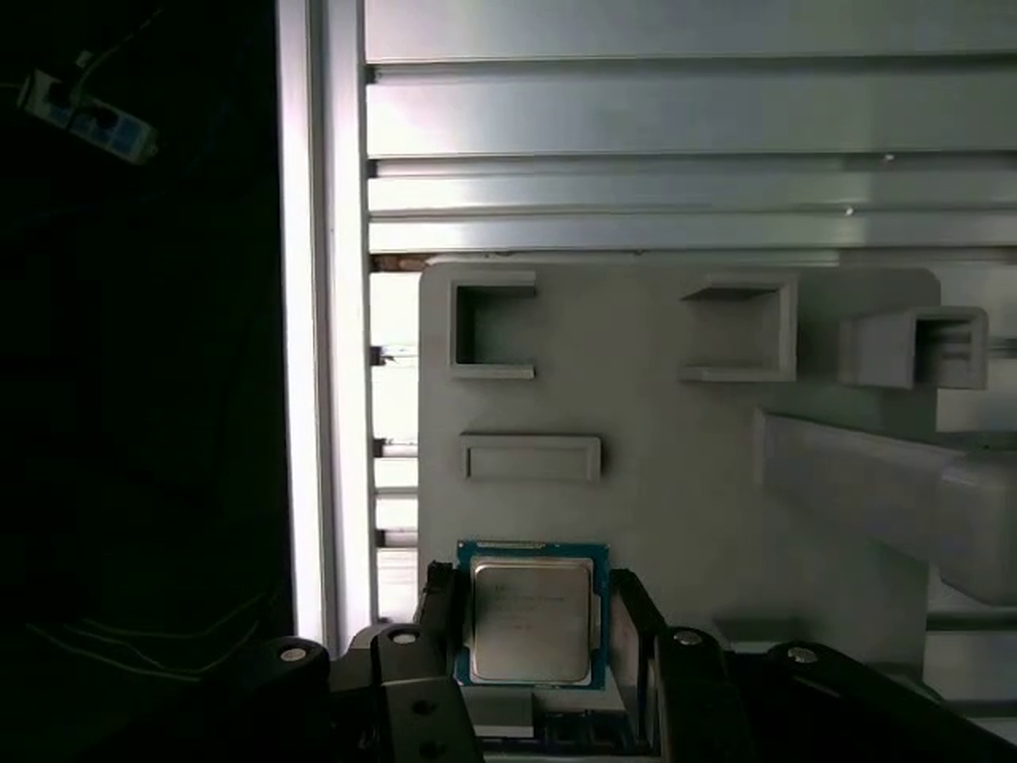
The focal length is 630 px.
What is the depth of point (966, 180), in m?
0.263
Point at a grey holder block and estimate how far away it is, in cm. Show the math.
Pixel: (924, 345)
Endpoints: (912, 309), (912, 388)
Apparent size = 388 − 309 = 79 px
True size ≈ 2.8 cm
Distance from the camera = focal length × true size / apparent size = 630 × 2.8 / 79 = 22.3 cm
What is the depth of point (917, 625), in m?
0.266
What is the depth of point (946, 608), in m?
0.273
